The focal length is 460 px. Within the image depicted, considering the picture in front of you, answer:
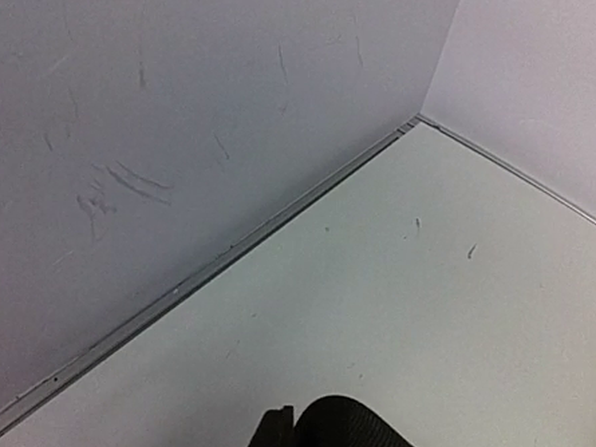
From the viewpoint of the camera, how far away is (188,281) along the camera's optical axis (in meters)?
0.364

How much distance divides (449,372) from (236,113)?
0.255m

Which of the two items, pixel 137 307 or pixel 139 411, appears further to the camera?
pixel 137 307

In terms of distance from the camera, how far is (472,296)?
0.396m

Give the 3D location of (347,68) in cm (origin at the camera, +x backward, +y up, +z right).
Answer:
(-39.6, 14.0, 4.5)

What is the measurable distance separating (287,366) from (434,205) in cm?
25.3

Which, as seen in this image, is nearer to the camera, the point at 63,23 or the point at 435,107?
the point at 63,23

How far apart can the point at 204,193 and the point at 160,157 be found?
0.065 metres

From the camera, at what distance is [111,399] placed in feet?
0.914

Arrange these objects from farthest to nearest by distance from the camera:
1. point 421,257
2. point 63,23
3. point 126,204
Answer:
point 421,257, point 126,204, point 63,23

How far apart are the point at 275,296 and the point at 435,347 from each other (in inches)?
5.40

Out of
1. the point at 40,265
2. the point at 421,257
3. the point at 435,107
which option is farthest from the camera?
the point at 435,107

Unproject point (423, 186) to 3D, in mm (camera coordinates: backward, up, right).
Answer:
(-501, 41, 142)

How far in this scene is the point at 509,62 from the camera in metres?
0.524

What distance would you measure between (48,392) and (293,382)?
175 millimetres

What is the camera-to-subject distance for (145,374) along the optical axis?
29.7 centimetres

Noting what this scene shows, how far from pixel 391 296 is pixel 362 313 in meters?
0.035

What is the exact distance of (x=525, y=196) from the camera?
1.725 ft

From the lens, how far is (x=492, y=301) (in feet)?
1.294

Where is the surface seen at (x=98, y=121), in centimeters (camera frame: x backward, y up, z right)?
(-21.9, 5.2, -10.5)

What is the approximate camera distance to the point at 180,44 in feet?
0.764

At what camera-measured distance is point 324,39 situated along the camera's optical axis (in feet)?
1.117

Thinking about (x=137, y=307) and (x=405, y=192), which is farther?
(x=405, y=192)
